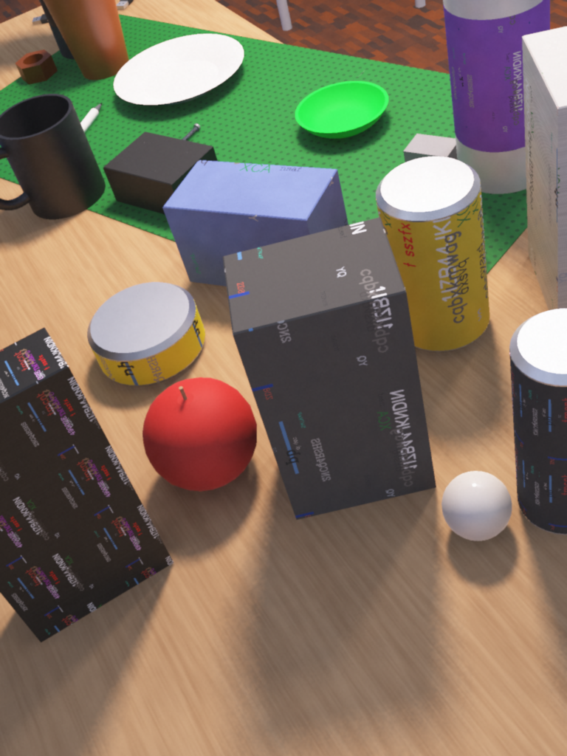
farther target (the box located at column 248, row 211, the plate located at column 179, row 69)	the plate
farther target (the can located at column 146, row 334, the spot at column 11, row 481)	the can located at column 146, row 334
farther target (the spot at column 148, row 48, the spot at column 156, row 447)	the spot at column 148, row 48
